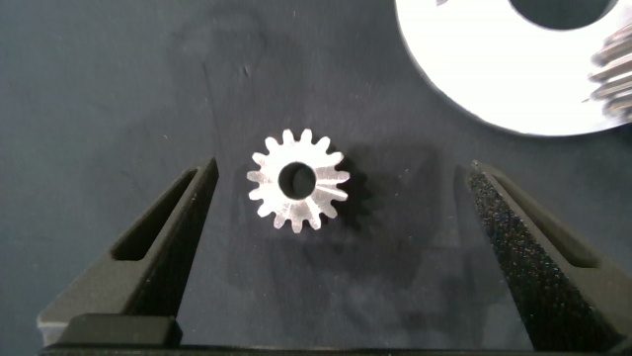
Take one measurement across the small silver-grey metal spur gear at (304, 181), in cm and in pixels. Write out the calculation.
Actual size: about 3.8 cm
Opposite edges: (253, 181), (345, 181)
Size in pixels = 345 - 253 = 92 px
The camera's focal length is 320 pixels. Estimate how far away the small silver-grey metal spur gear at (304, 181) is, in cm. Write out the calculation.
Depth = focal length * actual size / size in pixels = 320 * 3.8 / 92 = 13.2 cm
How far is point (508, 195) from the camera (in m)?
0.100
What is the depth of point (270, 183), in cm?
13.2
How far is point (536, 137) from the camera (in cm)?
14.5
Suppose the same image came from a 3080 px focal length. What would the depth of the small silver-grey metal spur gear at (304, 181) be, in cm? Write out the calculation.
Depth = focal length * actual size / size in pixels = 3080 * 3.8 / 92 = 127.2 cm
